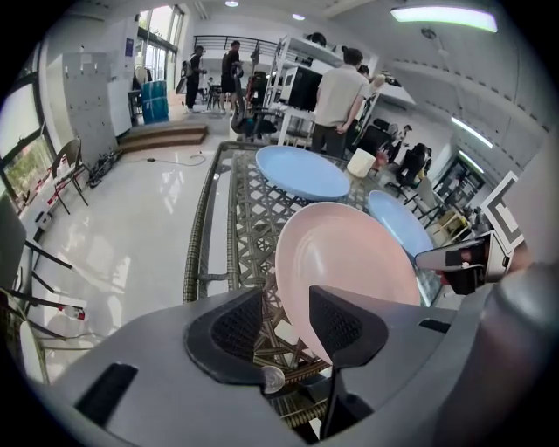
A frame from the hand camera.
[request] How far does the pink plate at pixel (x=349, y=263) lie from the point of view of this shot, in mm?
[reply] Its depth is about 158mm.
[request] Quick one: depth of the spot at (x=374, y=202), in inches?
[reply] Roughly 13.2in from the viewpoint.
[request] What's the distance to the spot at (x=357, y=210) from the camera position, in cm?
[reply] Estimated at 19.4cm.
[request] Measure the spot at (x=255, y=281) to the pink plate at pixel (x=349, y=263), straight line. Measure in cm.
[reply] 12.4cm
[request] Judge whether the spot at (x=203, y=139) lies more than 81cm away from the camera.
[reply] Yes
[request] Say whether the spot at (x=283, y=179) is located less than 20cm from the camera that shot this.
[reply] No
